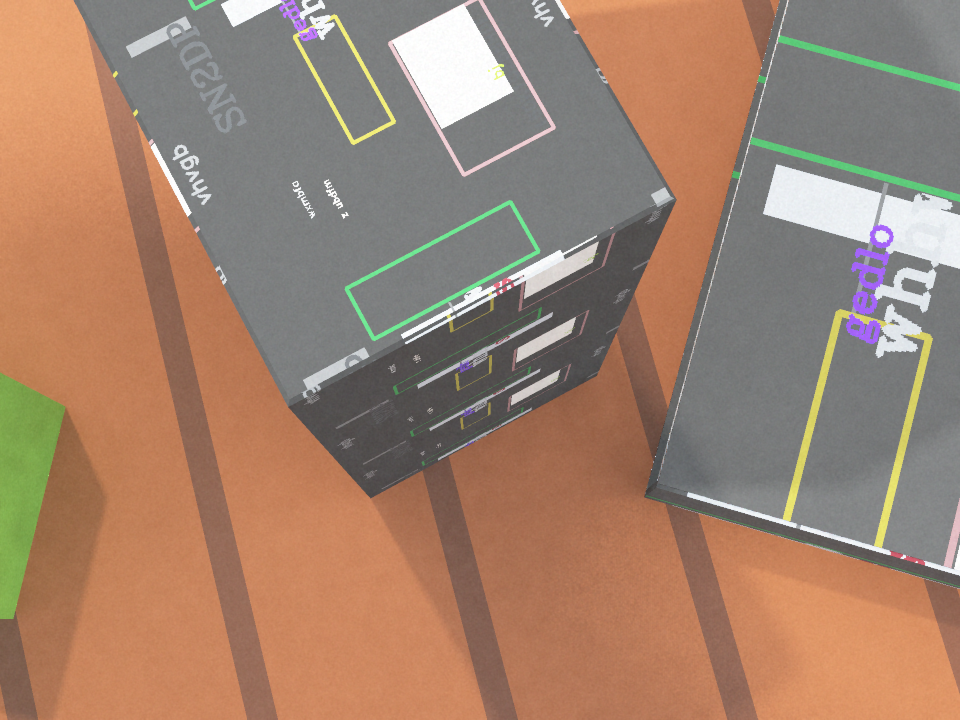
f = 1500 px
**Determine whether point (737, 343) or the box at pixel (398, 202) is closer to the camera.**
box at pixel (398, 202)

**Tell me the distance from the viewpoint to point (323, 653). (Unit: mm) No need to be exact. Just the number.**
378

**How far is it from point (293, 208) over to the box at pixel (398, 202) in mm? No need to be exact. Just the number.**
16

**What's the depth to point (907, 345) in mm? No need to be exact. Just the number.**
362

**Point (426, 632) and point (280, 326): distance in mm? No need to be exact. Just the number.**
173

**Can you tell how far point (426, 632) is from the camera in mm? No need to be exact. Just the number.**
379

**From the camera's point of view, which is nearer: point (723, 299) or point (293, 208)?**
point (293, 208)

